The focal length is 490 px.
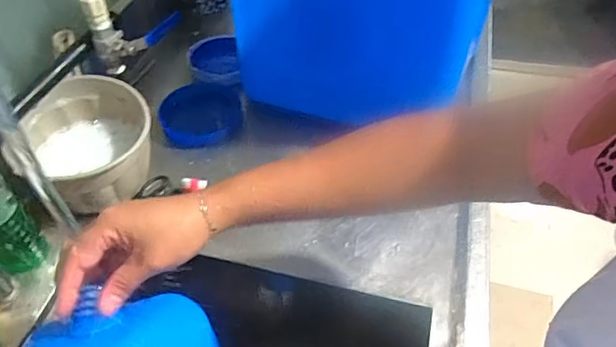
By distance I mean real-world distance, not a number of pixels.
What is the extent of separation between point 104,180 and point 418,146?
38.1cm

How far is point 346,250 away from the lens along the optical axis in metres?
0.602

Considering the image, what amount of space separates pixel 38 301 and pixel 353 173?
43.3 centimetres

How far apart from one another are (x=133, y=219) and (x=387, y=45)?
42.5 cm

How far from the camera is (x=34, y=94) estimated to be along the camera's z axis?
24.03 inches

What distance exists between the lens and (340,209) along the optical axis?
412mm

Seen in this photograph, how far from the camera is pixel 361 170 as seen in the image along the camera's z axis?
39.9 centimetres

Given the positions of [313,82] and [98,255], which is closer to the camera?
[98,255]

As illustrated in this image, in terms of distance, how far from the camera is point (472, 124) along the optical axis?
15.22 inches

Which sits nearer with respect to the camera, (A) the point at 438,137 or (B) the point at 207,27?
(A) the point at 438,137

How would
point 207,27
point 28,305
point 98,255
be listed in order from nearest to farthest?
point 98,255
point 28,305
point 207,27

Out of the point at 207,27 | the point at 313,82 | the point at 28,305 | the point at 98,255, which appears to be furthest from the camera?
the point at 207,27

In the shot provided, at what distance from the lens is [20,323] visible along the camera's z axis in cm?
55.2

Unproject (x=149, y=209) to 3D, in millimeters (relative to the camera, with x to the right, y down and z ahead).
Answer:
(-124, 28, 382)

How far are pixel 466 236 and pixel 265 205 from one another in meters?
0.315

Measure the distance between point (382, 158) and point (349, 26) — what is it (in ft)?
0.974

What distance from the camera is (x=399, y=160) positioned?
0.396 m

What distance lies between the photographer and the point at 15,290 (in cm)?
56.5

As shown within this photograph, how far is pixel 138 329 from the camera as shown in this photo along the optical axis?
0.386 meters

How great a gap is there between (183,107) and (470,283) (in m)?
0.460

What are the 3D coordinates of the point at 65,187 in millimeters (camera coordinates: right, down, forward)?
(-278, 16, 558)

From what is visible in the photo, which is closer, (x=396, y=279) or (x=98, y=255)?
(x=98, y=255)

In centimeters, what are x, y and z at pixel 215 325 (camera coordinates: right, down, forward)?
(-15.7, 25.7, 83.5)
